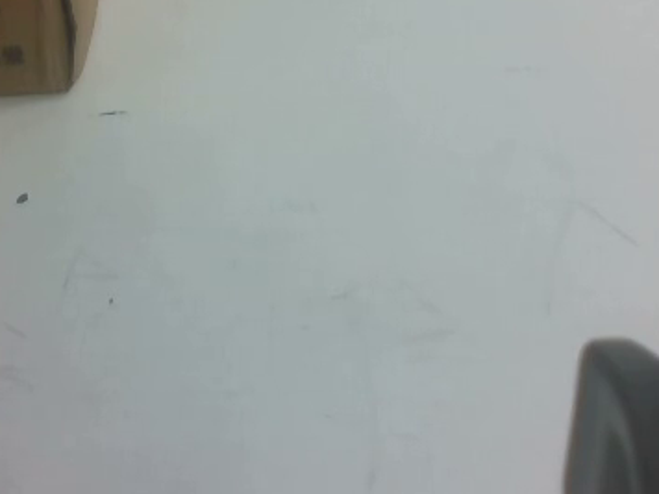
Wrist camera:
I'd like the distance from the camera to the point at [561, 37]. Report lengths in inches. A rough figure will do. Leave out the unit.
16
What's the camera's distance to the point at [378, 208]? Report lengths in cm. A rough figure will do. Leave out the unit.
33
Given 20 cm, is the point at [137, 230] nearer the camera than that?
no
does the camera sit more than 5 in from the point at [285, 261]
yes
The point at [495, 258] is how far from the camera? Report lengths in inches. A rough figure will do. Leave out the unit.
12
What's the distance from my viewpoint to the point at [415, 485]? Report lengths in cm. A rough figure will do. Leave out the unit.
26
